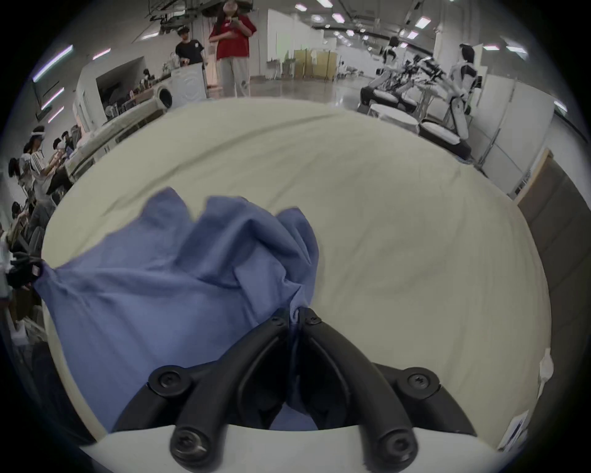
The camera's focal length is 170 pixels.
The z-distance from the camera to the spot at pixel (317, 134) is 38.2 cm.
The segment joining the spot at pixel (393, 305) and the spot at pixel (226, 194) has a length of 26.3 cm.
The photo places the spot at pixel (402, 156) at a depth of 35.9 cm.
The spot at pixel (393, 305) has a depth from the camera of 16.0 cm.
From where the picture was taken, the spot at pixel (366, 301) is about 16.3 cm away.
